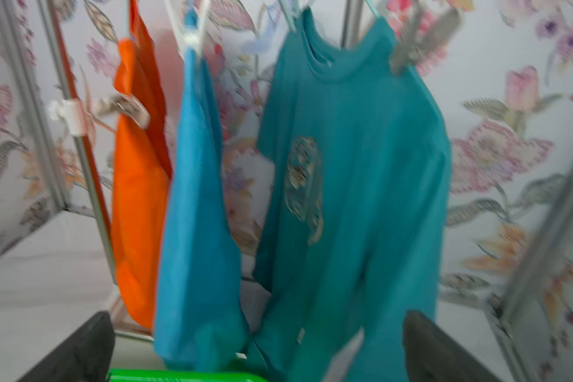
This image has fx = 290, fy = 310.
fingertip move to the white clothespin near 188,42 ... left by 5.7 centimetres / up by 6.3 centimetres / forward by 19.1 centimetres
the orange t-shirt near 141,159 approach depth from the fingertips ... 22.8 centimetres
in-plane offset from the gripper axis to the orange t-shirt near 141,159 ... left by 12.9 centimetres / down by 5.3 centimetres
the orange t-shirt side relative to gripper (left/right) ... left
